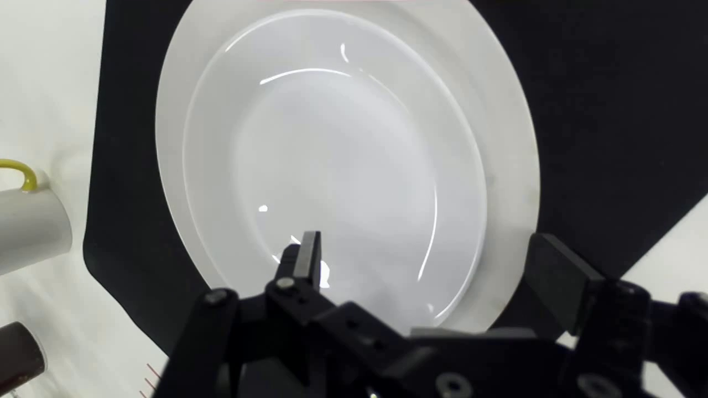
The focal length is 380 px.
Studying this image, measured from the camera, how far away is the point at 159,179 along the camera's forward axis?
0.309 m

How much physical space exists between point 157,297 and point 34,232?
152 millimetres

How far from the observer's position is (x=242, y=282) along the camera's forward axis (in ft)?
0.853

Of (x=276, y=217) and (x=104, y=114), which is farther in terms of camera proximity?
(x=104, y=114)

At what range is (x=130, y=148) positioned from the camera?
0.318 m

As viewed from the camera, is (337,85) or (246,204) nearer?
(337,85)

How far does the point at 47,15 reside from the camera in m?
0.328

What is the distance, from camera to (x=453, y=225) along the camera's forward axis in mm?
181

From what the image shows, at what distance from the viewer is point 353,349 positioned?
0.268ft

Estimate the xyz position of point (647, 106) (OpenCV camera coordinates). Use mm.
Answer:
(119, -37, 151)

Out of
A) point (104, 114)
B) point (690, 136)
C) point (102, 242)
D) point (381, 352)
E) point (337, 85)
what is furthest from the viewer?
point (102, 242)

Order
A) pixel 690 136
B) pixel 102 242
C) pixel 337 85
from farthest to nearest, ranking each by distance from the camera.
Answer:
pixel 102 242 > pixel 337 85 > pixel 690 136

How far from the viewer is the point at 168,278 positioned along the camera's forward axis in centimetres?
33.9

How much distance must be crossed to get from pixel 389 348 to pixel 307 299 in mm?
32

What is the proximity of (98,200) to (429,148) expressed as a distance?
0.336 m

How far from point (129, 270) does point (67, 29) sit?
0.720 ft

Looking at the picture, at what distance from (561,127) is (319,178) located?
0.406 feet

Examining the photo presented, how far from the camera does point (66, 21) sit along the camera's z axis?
12.46 inches

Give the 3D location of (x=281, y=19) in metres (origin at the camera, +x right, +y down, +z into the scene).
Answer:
(-0.033, -0.090, 0.190)

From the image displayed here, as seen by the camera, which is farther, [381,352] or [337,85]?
[337,85]

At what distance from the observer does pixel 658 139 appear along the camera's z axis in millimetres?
152

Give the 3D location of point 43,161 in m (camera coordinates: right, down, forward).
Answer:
(-0.318, -0.039, 0.397)
